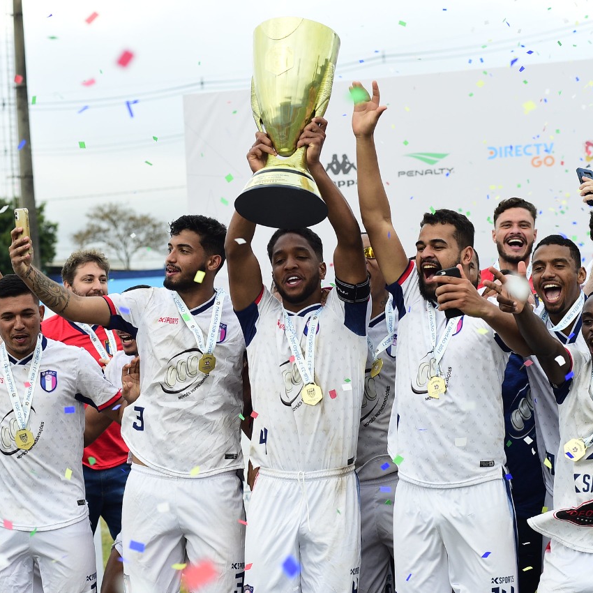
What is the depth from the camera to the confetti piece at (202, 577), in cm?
451.2
